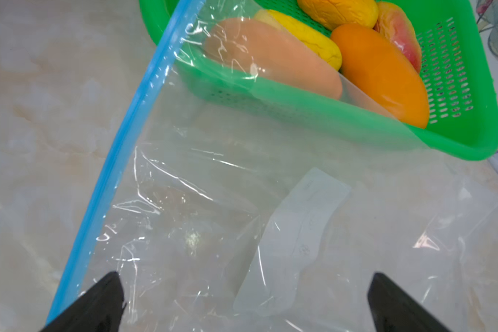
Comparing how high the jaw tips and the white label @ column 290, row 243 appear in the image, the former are lower.
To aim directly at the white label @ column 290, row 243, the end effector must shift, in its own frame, down.
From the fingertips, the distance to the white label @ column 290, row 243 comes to 16.3 centimetres.
